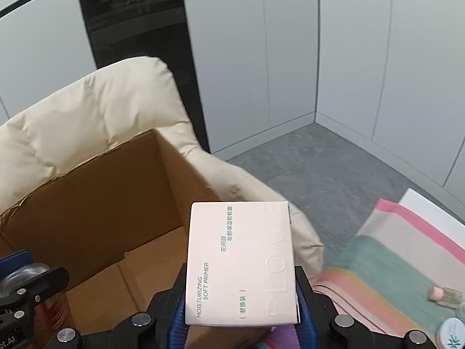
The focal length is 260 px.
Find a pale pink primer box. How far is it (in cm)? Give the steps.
Location: (240, 263)
Endpoints: (187, 264), (294, 264)
Apparent size = 294 - 187 = 107 px
True size ≈ 4.2 cm
Distance from the camera = focal length × true size / apparent size = 260 × 4.2 / 107 = 10.2 cm
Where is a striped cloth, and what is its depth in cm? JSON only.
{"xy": [383, 267], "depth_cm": 35.4}
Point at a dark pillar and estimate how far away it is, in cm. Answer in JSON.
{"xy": [138, 26], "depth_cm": 70.1}
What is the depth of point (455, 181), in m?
0.874
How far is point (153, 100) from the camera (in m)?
0.472
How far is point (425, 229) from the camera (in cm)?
39.1
